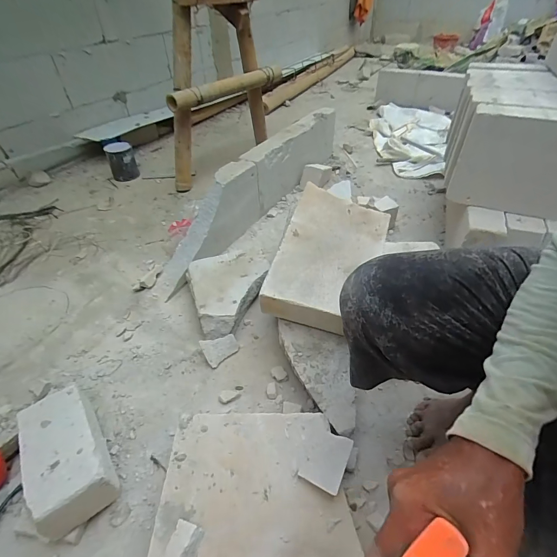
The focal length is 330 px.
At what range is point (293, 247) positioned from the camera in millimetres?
660

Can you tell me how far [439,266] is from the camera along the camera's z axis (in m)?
0.362

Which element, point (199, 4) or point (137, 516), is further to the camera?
point (199, 4)

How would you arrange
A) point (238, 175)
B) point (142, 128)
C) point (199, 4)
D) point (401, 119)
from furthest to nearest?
point (401, 119) → point (142, 128) → point (199, 4) → point (238, 175)

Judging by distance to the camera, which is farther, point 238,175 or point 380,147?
point 380,147

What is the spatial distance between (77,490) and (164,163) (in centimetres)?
138.3

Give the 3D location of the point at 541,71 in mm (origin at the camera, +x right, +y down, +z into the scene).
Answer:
(735, -579, 927)

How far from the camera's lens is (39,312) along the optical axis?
82.9 centimetres

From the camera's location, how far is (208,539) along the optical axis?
431mm

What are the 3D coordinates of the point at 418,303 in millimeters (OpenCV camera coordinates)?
(146, 26, 344)

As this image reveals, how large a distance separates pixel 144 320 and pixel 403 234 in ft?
2.670

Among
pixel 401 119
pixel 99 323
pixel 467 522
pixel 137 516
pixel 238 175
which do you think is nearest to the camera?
pixel 467 522

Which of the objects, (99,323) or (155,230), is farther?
(155,230)

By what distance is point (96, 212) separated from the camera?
119.8 centimetres

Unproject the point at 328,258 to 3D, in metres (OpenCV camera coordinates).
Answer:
(0.097, -0.039, 0.636)

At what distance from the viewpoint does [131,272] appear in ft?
3.073

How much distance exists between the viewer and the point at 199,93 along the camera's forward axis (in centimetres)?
109.2

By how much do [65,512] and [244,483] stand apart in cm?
24.5

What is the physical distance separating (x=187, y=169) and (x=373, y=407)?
1.056 m

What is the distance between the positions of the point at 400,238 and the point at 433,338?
768 mm

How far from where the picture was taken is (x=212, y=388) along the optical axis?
26.28 inches

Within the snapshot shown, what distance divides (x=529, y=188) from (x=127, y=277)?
1.013 m

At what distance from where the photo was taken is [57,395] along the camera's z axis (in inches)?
22.66
